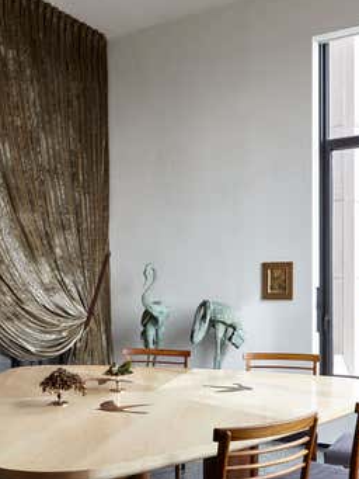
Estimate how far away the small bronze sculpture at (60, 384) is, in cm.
268.0
